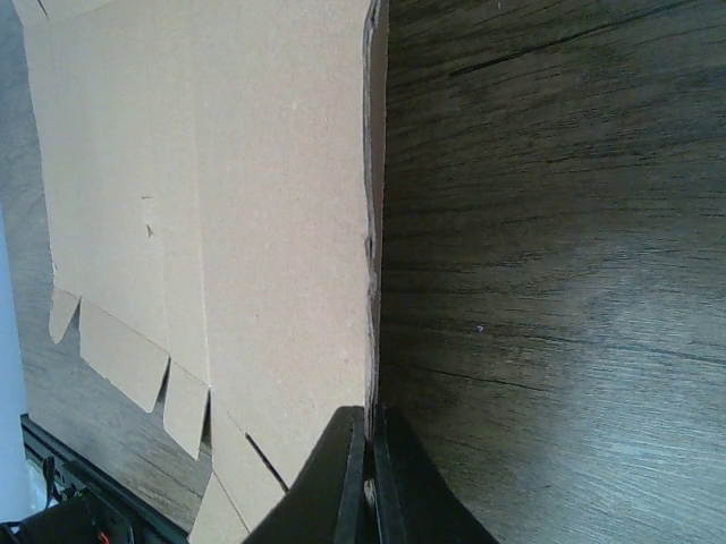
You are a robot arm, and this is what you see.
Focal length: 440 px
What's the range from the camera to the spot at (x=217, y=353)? Close to 30.5 centimeters.
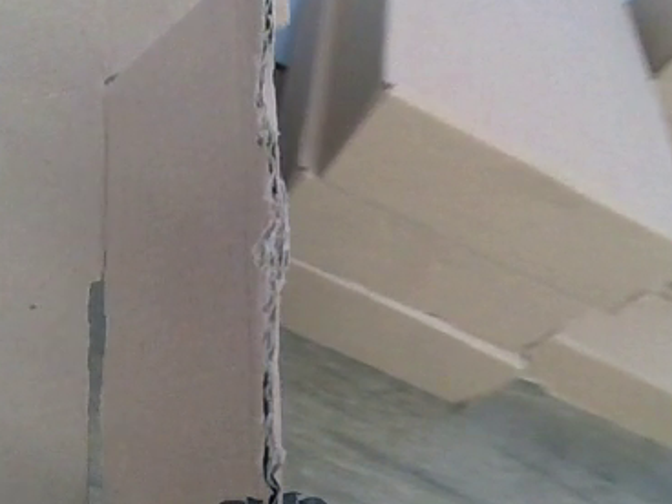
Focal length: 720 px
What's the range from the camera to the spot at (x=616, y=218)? Close to 34.6 centimeters.
